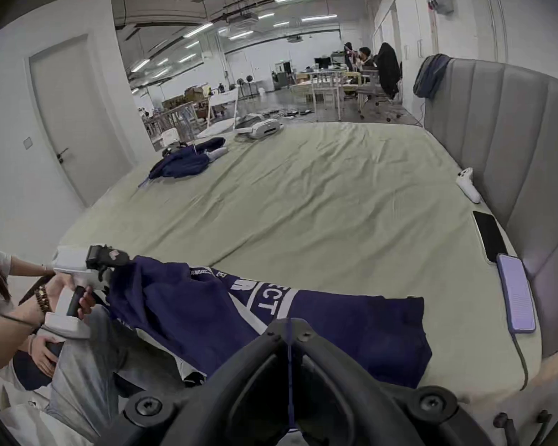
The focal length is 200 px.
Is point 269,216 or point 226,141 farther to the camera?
point 226,141

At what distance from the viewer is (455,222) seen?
1.076 feet

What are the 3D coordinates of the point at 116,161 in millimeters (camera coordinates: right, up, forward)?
(-1941, 755, 1847)

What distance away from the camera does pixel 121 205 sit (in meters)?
0.77

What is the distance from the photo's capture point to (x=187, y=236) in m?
0.47

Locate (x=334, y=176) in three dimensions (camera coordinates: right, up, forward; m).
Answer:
(0.154, 0.131, 0.539)

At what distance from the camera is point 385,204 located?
41.5 cm

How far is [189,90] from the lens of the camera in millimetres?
4233

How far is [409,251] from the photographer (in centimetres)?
31.2

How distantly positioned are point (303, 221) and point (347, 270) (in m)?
0.15

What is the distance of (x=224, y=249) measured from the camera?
414 millimetres

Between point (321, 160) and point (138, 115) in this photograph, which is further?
point (138, 115)

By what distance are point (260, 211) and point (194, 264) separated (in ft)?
0.64

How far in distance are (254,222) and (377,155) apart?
46.8 centimetres

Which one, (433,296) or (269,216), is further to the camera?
(269,216)

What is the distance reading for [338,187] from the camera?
1.617 ft

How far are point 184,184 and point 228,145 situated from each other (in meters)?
0.37

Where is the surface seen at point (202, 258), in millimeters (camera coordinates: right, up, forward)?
(-161, -74, 404)

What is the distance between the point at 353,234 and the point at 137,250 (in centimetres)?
54.8

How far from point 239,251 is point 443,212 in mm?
462

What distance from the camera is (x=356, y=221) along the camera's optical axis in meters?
0.40

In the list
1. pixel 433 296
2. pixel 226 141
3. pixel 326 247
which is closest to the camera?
pixel 433 296

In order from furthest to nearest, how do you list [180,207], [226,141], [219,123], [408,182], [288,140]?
[219,123], [226,141], [288,140], [180,207], [408,182]
